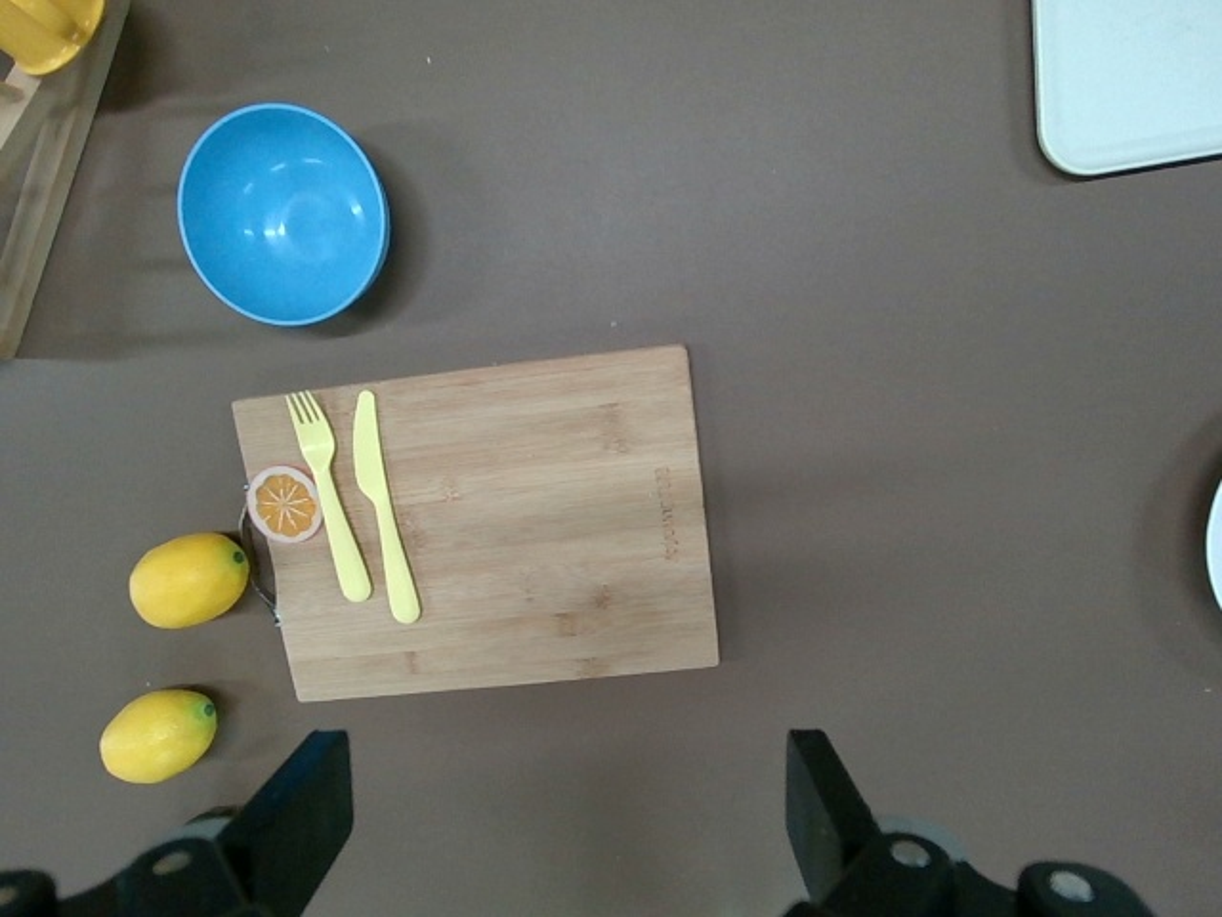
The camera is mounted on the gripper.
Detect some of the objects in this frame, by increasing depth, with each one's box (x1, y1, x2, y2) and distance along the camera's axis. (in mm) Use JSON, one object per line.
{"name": "white plate", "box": [1033, 0, 1222, 176], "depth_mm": 471}
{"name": "wooden rack", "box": [0, 0, 130, 359], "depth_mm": 489}
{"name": "blue bowl", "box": [178, 103, 390, 327], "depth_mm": 505}
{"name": "yellow lemon", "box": [130, 533, 250, 629], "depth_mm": 517}
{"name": "yellow fork", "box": [286, 392, 372, 602], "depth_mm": 529}
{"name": "wooden cutting board", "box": [233, 346, 718, 701], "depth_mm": 536}
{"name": "orange slice", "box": [246, 466, 323, 544], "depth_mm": 541}
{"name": "yellow lemon", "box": [99, 690, 218, 783], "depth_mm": 545}
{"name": "yellow knife", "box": [353, 390, 420, 623], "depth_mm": 550}

